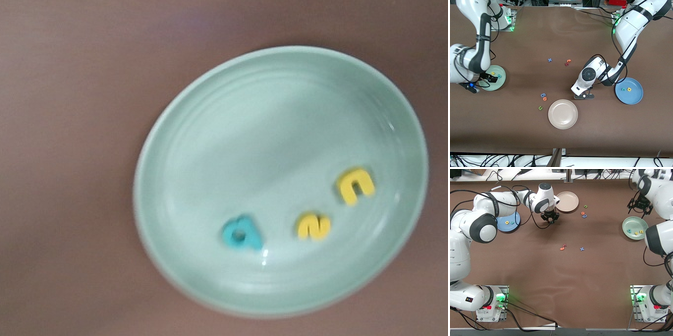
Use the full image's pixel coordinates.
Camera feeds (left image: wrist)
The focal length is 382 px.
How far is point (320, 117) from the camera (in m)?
0.255
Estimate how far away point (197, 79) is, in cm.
22.1
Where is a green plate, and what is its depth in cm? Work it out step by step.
Pixel: (239, 140)
Edge pixels: (162, 273), (399, 90)
Span in pixels = sqrt((399 - 162)^2 + (273 - 90)^2) = 299 px
Physical span ≈ 20.0 cm
Distance from the camera = focal length * physical span / span in pixels = 382 * 20.0 / 299 = 25.6 cm
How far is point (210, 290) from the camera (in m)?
0.302
